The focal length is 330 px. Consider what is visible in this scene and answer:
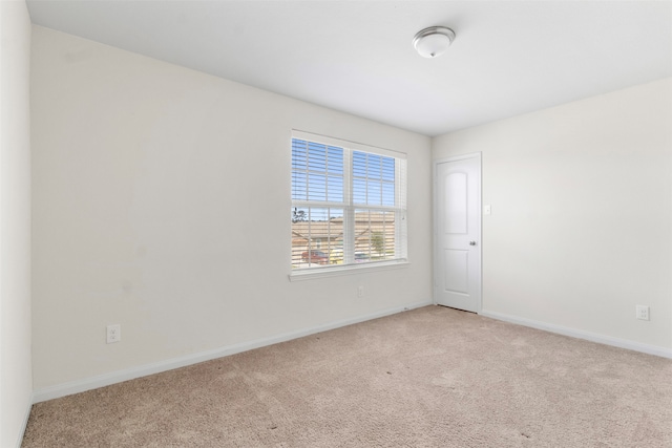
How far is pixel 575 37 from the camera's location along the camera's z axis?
7.34ft

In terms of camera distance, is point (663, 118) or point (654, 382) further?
point (663, 118)

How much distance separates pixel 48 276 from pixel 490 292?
4.33m

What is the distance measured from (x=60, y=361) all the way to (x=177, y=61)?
2322 mm

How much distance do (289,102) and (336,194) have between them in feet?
3.63

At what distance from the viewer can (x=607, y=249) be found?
3189mm

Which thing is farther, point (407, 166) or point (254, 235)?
point (407, 166)

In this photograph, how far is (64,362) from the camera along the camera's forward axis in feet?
7.14

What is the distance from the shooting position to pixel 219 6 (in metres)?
1.95

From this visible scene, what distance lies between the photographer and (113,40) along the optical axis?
2295 millimetres

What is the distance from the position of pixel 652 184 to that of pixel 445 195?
6.99 ft

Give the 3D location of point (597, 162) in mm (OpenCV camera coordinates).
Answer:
(2615, -618, 3248)

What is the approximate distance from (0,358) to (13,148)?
39.3 inches

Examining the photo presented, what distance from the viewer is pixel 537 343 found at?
124 inches

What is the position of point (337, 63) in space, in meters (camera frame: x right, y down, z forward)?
(0.01, -1.29, 2.61)

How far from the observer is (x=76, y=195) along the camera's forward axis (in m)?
2.23

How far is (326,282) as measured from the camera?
356 centimetres

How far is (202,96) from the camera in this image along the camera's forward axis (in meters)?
2.77

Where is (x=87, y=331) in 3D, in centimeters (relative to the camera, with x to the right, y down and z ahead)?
(-172, 74, 226)

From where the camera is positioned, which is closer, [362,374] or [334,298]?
[362,374]

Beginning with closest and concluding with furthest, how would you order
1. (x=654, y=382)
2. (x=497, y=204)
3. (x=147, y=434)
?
(x=147, y=434), (x=654, y=382), (x=497, y=204)

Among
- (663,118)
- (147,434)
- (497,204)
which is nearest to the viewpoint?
(147,434)

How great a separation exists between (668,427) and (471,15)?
2648mm
